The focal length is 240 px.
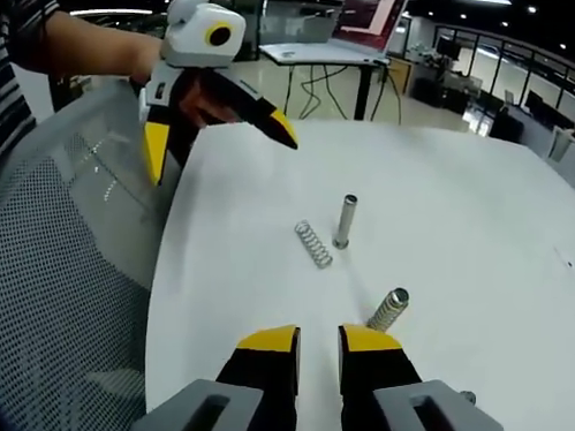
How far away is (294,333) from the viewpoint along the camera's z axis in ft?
0.325

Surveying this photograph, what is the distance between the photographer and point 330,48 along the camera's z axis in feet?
1.821

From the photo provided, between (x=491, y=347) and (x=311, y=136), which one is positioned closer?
(x=491, y=347)

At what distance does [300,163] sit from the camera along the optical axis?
0.365 meters

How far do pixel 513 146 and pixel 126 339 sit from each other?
1.145 meters

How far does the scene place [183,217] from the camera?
270 mm

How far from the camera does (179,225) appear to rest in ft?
0.855

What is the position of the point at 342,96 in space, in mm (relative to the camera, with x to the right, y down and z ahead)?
(792, -1792, 3282)

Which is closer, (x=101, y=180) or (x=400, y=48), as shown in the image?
(x=101, y=180)

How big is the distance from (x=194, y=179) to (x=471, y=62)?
237.56 inches

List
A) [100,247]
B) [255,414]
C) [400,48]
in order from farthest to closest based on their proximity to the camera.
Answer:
[400,48], [100,247], [255,414]

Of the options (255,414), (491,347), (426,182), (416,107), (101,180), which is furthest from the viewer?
(416,107)

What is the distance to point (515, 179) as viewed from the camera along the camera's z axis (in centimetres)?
39.4

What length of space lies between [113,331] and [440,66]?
215.57 inches

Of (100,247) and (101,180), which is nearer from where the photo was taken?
(100,247)

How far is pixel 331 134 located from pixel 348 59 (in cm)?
19.0

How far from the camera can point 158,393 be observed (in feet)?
0.414

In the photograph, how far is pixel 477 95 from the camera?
346.6 centimetres

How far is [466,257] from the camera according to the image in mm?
226

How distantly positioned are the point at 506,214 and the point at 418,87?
4971 millimetres

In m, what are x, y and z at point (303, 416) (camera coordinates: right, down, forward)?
(0.007, 0.134, 0.123)

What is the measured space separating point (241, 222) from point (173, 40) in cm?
20.4

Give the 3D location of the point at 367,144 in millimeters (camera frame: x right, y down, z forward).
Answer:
(148, -136, 432)
